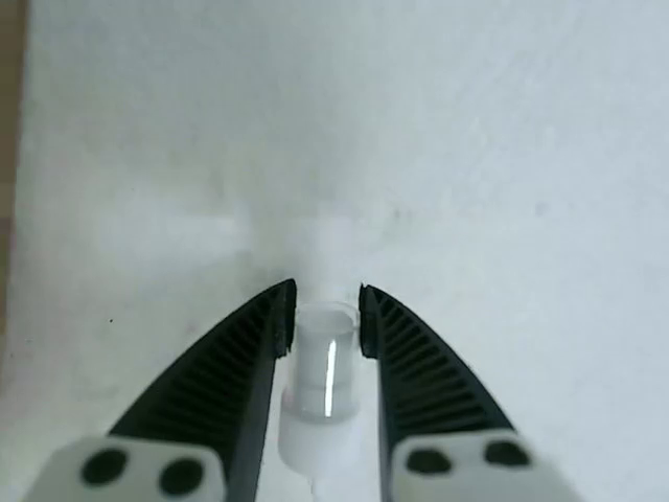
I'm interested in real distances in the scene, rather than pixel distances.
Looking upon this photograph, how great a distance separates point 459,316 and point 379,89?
8.8 centimetres

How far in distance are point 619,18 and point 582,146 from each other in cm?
4.0

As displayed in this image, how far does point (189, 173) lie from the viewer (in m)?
0.154

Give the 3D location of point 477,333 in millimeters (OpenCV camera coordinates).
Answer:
(52, 32, 183)

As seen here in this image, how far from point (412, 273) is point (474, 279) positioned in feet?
0.077

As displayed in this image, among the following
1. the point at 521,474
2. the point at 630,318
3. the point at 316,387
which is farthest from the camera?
the point at 630,318

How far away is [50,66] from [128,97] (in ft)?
0.077

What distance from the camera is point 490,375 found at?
0.189 m

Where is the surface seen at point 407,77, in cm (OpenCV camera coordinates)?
(2.1, -5.6, 15.2)

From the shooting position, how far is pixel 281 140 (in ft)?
0.513

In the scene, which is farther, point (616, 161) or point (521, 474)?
point (616, 161)

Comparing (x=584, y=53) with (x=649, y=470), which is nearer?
(x=584, y=53)

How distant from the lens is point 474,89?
0.154 m

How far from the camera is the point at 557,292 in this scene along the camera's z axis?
7.05 inches

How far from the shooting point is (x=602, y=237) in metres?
0.173

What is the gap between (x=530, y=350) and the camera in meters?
0.187

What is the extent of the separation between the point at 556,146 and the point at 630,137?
0.025m

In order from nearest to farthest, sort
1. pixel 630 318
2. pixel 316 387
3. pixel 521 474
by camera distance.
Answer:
pixel 521 474, pixel 316 387, pixel 630 318

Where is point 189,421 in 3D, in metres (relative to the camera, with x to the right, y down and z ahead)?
(-0.028, 0.031, 0.087)

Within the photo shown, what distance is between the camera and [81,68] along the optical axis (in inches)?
5.60

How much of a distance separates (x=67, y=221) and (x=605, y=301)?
195mm

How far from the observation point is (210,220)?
160mm
